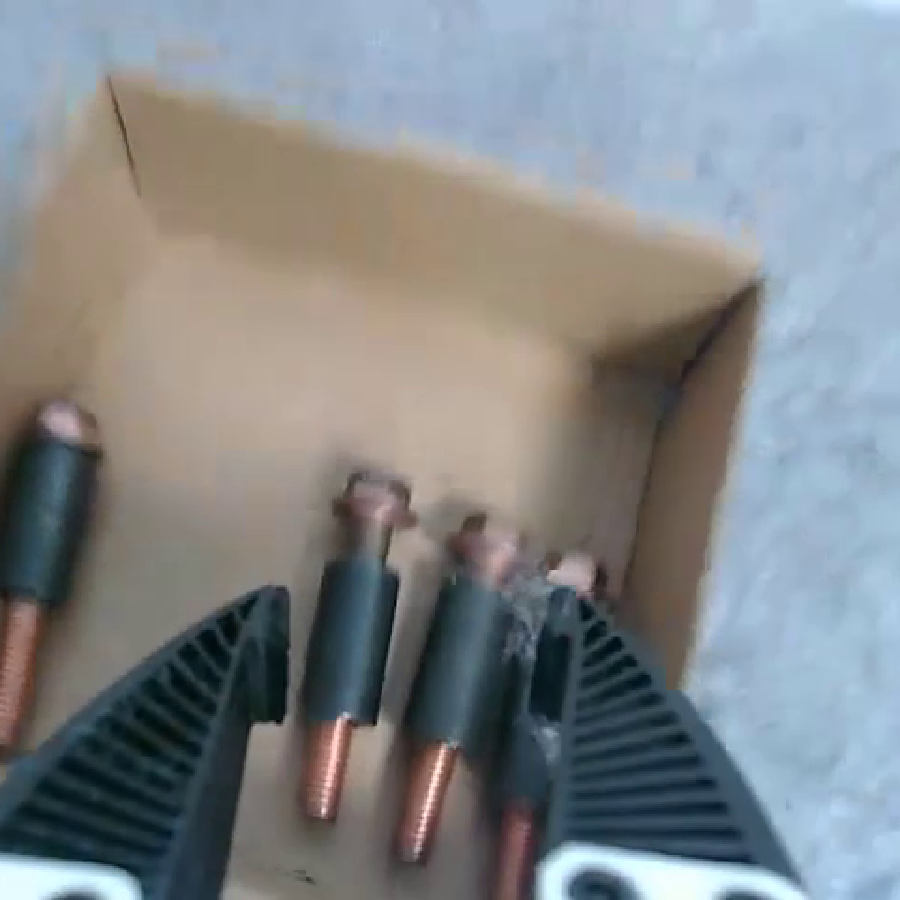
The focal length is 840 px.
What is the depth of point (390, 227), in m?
0.208
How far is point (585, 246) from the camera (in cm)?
19.0
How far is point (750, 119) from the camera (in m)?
0.260
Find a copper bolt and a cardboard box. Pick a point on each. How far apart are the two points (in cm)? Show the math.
Copper bolt: pixel (434, 767), depth: about 17.8 cm
Cardboard box: pixel (280, 304), depth: about 23.0 cm
Gap across the image: about 11.3 cm
Depth gap = 23.0 - 17.8 = 5.2 cm
Total distance = sqrt(gap across the image^2 + depth gap^2) = sqrt(11.3^2 + 5.2^2) = 12.4 cm
